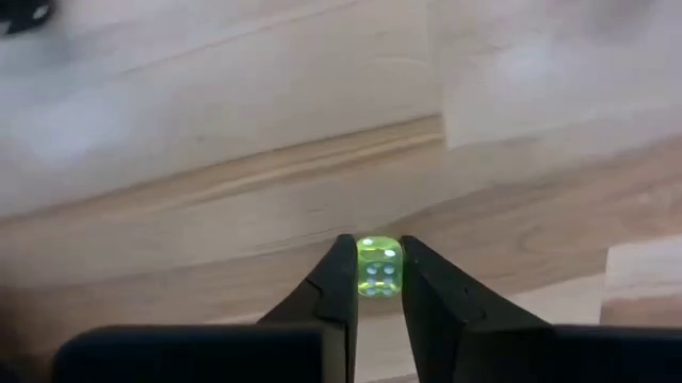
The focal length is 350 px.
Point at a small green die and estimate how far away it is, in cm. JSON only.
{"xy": [379, 250], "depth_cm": 10.3}
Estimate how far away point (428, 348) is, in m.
0.07
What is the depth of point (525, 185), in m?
0.10
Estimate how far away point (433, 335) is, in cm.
7.0
